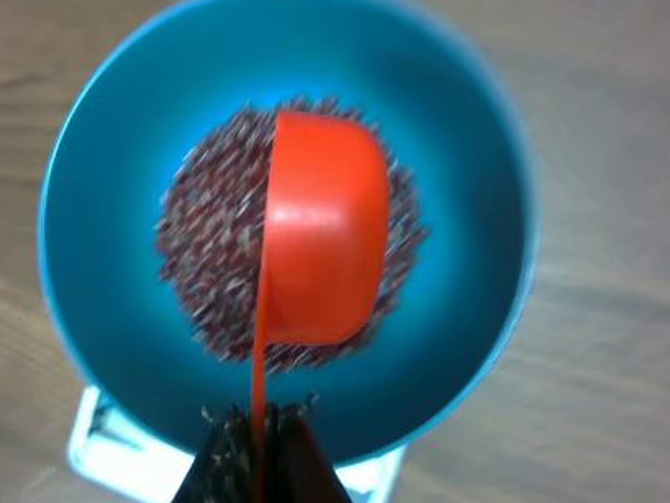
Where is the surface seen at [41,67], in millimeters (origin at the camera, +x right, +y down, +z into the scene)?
(-173, -108, 294)

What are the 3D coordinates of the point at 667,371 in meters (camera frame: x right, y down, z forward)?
(0.151, 0.055, 0.261)

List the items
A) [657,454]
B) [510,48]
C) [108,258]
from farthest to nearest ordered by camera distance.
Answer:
1. [510,48]
2. [657,454]
3. [108,258]

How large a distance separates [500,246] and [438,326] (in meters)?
0.04

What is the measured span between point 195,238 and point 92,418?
0.370 ft

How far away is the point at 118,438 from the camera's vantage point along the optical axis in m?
0.25

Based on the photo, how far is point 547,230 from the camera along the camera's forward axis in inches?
10.62

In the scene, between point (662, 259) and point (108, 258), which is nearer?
point (108, 258)

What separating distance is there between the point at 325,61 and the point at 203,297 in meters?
0.11

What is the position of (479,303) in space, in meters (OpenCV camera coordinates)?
(0.049, 0.018, 0.190)

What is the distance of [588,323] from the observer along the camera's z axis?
0.26 meters

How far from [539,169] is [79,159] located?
0.698 ft

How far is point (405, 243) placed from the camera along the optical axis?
0.742ft

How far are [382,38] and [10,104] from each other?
0.23m

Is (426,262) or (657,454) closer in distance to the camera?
(426,262)

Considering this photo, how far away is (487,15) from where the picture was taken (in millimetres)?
283

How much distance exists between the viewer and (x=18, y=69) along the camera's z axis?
0.29 metres

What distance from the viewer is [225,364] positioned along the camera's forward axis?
217 millimetres

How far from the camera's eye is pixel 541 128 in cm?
27.5

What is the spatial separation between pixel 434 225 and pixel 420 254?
0.54 inches

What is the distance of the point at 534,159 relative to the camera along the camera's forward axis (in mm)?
274

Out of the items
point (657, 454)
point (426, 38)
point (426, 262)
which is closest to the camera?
point (426, 38)

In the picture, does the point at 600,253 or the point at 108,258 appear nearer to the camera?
the point at 108,258
